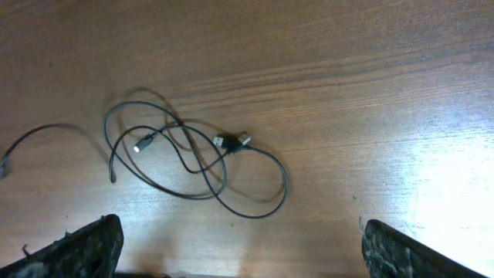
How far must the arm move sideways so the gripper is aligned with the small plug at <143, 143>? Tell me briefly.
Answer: Estimate: 151 millimeters left.
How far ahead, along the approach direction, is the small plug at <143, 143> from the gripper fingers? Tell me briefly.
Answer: Close to 258 millimeters.
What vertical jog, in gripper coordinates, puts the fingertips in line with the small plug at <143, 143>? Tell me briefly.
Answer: Shift 88 millimeters down.
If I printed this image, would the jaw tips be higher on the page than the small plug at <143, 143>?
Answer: No.
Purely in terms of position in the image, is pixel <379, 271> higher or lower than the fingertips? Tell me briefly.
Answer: Pixel <379, 271> is lower in the image.
